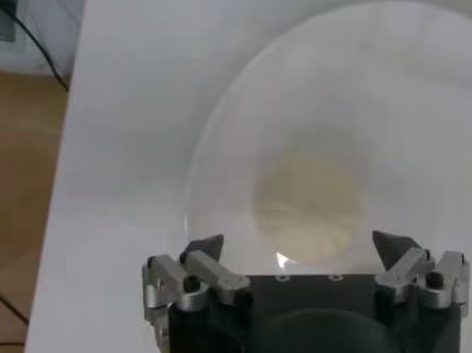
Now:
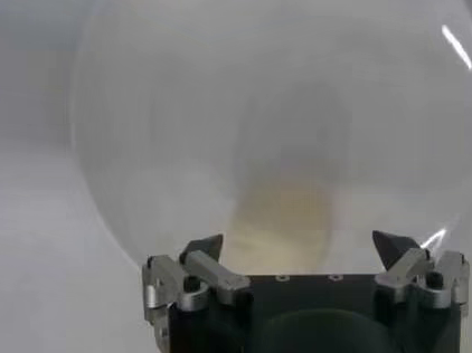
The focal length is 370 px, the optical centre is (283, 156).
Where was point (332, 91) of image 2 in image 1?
[420, 186]
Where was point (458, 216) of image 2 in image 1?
out of view
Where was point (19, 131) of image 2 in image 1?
[131, 224]
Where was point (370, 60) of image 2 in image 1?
[459, 157]
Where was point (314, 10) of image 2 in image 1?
[407, 111]
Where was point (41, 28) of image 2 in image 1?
[157, 130]
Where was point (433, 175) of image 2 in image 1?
out of view
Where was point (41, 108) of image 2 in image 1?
[152, 203]
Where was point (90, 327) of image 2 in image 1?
out of view
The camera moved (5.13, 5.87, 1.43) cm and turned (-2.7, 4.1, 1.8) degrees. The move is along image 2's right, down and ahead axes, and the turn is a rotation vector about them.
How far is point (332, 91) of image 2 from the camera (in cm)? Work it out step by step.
Same point in image 1: (420, 186)
Lens distortion: small
Corrected for the turn = (420, 186) rotated by (2.7, -4.1, -1.8) degrees = (391, 164)
Disparity in y = 164 − 91 = 73 px
Pixels from centre = 164 − 156 = 8 px
Depth = (focal length × move down − pixels from centre × move ahead) / disparity = (370 × 5.87 − 8 × 1.43) / 73 = (2171.9 − 11.44) / 73 = 2160.46 / 73 = 29.6 cm
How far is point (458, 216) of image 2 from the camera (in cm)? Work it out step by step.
Same point in image 1: out of view, so can't triangulate
Depth ≈ 32.8 cm
